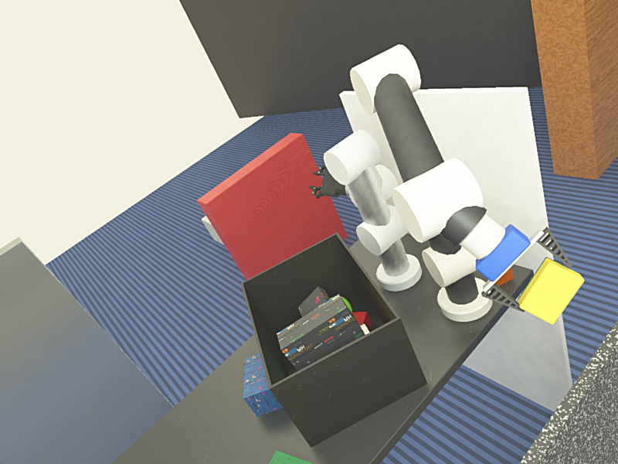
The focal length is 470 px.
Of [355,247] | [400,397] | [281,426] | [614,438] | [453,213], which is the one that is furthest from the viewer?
[355,247]

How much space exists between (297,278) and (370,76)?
0.614 metres

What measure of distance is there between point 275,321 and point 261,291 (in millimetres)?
115

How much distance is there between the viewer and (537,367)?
1.573 meters

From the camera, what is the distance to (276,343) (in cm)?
129.9

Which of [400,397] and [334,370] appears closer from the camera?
[334,370]

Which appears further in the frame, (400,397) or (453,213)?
(400,397)

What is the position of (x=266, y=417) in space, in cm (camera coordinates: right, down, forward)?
(-10.5, 46.2, 116.2)

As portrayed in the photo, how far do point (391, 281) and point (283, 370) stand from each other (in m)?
0.394

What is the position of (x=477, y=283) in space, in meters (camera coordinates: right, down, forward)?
(0.432, 0.131, 1.192)

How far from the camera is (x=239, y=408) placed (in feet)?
3.998

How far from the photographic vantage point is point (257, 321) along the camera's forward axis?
118.4 cm

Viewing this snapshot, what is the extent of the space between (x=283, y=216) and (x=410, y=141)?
1.949m

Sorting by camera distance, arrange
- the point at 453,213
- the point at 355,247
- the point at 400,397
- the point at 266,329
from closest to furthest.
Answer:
the point at 453,213 < the point at 400,397 < the point at 266,329 < the point at 355,247

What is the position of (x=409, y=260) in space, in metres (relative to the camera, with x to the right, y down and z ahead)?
(0.294, 0.083, 1.368)

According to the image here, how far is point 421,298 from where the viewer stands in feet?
4.183

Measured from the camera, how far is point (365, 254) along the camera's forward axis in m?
1.532

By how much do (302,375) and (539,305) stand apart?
0.465 meters

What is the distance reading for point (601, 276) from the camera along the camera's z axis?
2044mm

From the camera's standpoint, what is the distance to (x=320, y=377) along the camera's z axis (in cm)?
95.8

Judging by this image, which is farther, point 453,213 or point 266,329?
point 266,329

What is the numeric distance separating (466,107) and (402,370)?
63.2cm

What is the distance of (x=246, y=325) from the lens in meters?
2.736
